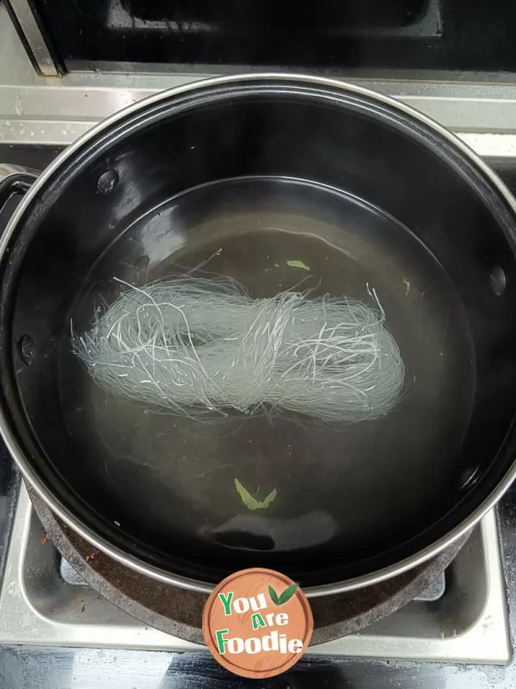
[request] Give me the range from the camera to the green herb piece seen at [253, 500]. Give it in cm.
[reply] 46 cm.
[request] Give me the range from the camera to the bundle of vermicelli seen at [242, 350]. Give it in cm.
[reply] 49 cm.
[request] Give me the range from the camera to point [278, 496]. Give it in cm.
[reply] 46 cm.
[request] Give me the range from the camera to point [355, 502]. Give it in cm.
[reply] 46 cm.
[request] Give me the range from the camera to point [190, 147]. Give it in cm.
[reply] 48 cm.
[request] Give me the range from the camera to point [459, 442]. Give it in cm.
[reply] 46 cm.
